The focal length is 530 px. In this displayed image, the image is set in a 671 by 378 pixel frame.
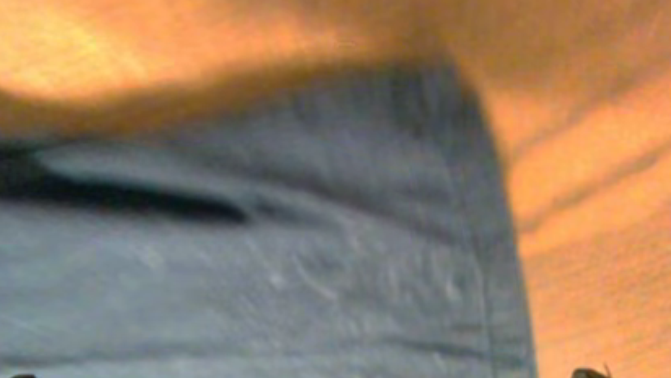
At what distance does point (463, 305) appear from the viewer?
18.3 cm

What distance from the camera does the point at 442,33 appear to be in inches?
6.70

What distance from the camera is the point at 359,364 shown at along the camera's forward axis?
18.7 cm

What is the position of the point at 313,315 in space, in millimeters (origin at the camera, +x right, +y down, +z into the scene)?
(-8, 45, 185)

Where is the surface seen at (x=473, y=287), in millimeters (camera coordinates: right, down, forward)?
(47, 34, 182)

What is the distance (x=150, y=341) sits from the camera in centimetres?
18.7

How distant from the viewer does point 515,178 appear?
0.177 m

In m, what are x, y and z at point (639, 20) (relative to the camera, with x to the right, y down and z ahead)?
(0.092, -0.051, 0.169)

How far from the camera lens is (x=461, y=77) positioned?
6.79 inches

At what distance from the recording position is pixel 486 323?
0.605 ft

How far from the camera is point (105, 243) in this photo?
18.2cm

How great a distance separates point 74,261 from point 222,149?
0.226 ft

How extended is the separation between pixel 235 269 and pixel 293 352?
1.46 inches

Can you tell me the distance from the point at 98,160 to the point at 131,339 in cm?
6.6

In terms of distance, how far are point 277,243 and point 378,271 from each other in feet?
0.118

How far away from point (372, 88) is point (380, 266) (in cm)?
5.9

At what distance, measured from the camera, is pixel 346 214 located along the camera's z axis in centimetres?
17.9
